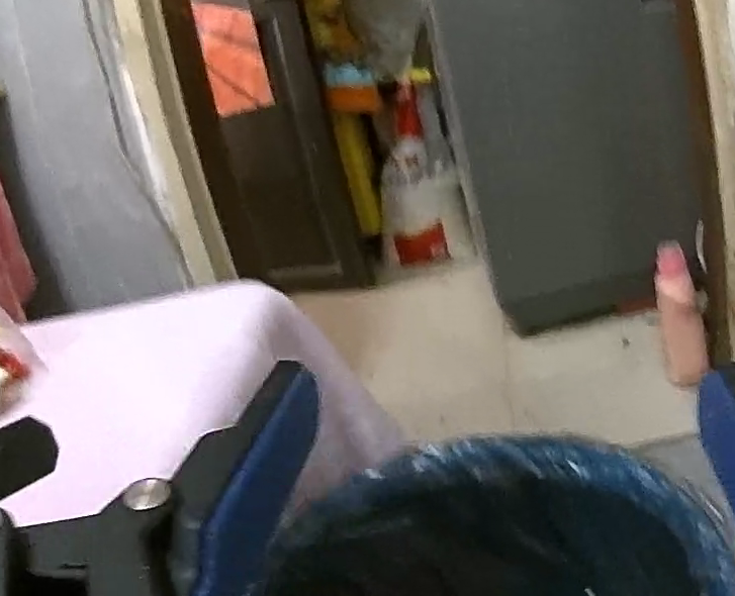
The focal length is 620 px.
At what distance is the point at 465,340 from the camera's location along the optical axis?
127.1 centimetres

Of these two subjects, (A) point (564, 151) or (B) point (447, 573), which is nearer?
(B) point (447, 573)

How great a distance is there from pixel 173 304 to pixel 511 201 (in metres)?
0.747

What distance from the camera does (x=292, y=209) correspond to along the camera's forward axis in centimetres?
161.4

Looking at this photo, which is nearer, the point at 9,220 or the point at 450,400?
the point at 9,220

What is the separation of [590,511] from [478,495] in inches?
2.88

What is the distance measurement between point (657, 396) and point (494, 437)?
2.132 ft

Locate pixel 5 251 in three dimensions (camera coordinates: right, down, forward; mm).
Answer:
(-490, -42, 730)

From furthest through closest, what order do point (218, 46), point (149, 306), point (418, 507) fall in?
1. point (218, 46)
2. point (149, 306)
3. point (418, 507)

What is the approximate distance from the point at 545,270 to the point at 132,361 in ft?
2.908

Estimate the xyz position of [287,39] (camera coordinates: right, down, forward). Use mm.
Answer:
(-213, -614, 1416)

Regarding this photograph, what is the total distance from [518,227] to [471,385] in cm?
30.2

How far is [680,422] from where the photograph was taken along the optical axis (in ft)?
2.758

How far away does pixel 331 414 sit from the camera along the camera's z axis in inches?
17.95

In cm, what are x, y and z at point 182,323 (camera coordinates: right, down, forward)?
(-13.3, 2.1, 43.4)

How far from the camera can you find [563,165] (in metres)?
1.033

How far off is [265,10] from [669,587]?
144.5 cm

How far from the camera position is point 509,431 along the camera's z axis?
97.9 cm

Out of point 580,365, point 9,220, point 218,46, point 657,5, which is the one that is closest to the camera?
point 9,220

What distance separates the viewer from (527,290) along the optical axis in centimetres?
115.5

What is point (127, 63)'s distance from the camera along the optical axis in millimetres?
708

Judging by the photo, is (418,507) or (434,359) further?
(434,359)

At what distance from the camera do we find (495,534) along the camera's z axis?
0.398m
